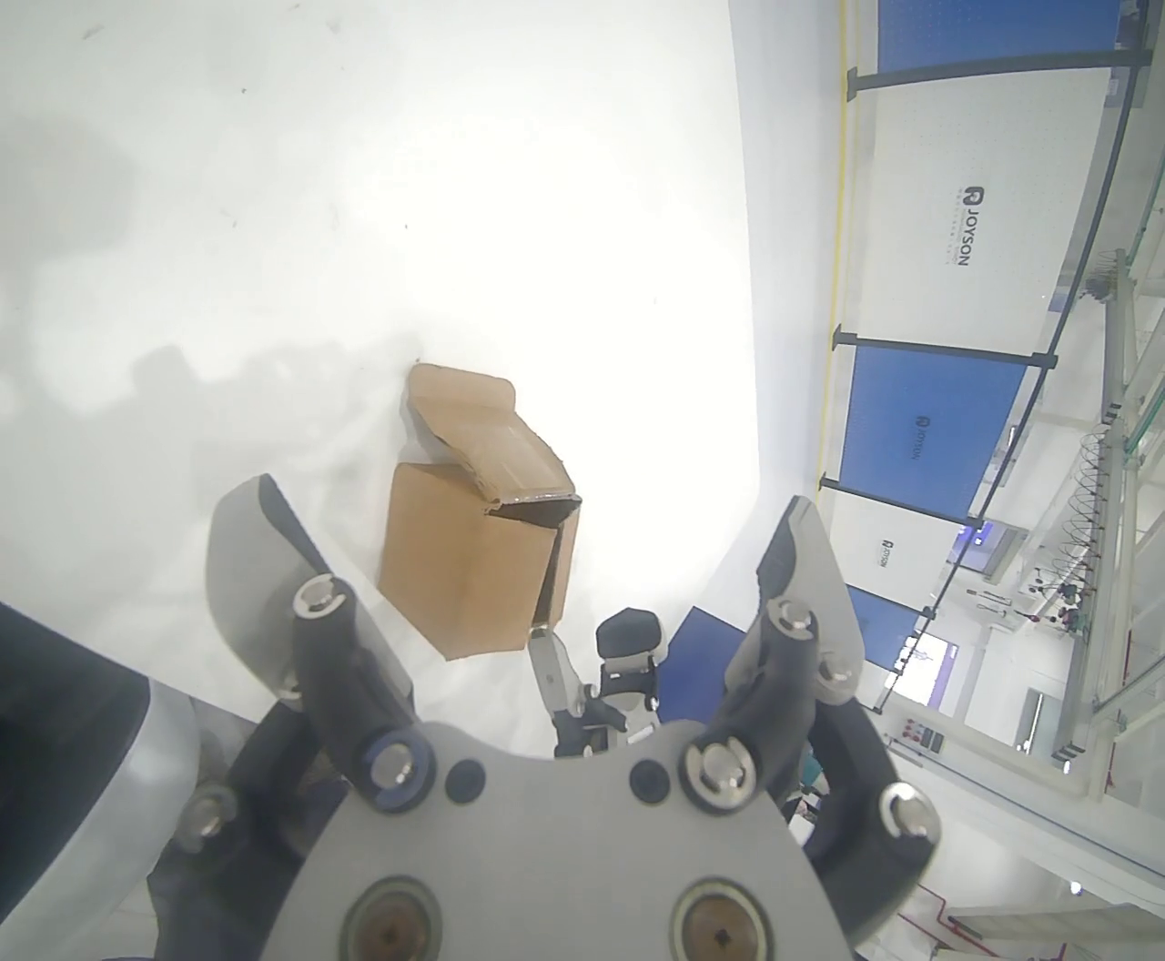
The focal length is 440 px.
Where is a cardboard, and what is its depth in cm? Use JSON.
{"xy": [479, 539], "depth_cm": 20.7}
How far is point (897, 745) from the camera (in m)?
4.750
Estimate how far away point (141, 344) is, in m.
0.158
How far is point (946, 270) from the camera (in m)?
2.266
